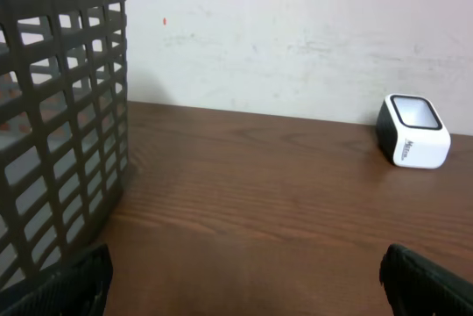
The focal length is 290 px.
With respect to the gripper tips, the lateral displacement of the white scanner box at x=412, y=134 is 26.1 centimetres right.
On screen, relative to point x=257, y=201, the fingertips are lower.
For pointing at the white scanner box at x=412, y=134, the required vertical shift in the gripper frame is down.
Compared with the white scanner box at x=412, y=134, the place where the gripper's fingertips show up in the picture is lower.
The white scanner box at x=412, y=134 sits 43.8 centimetres from the camera.
